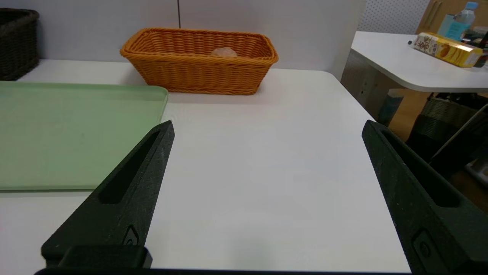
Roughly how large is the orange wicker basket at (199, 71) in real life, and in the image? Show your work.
Real size ≈ 26.0 cm
Opposite edges: (125, 57), (271, 65)
Size in pixels = √((271 − 125)² + (65 − 57)²) = 146 px
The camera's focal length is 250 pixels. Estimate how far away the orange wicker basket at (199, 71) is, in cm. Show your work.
Distance from the camera = focal length × real size ÷ size in pixels = 250 × 26.0 ÷ 146 = 44.5 cm
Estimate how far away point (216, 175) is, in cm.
32.7
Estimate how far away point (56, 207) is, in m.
0.269
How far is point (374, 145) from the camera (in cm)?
10.9
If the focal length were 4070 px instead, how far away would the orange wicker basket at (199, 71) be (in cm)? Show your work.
Distance from the camera = focal length × real size ÷ size in pixels = 4070 × 26.0 ÷ 146 = 724.8 cm
